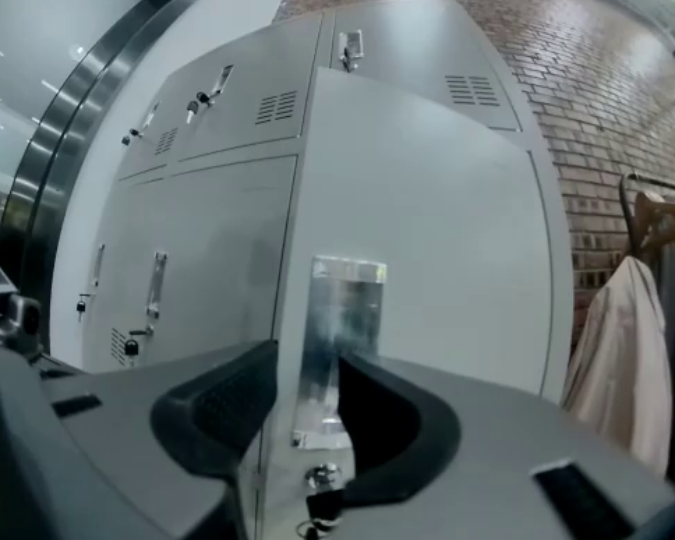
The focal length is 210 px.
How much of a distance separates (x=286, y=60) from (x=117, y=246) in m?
0.522

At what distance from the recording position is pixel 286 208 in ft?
0.766

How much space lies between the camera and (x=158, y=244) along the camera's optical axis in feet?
0.906

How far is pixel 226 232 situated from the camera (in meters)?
0.247

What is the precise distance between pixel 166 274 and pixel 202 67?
1.845 ft

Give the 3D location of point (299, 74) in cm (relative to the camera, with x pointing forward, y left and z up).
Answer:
(25.7, 5.7, 32.5)

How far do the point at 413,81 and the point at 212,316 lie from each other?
417mm

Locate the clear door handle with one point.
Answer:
(332, 342)

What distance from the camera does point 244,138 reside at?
26.1 cm

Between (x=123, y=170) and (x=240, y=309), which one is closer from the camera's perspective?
(x=240, y=309)

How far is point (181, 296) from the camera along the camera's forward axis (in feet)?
0.831

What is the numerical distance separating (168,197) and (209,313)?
23.0 centimetres

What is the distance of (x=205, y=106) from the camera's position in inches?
11.76

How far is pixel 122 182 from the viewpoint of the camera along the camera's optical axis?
34.2cm

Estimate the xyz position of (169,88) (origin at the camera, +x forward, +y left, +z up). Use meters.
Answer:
(0.363, 0.495, 0.527)

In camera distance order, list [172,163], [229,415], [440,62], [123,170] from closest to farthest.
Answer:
[229,415]
[440,62]
[172,163]
[123,170]

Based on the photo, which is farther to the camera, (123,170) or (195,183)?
(123,170)

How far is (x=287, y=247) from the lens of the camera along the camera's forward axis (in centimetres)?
22.8
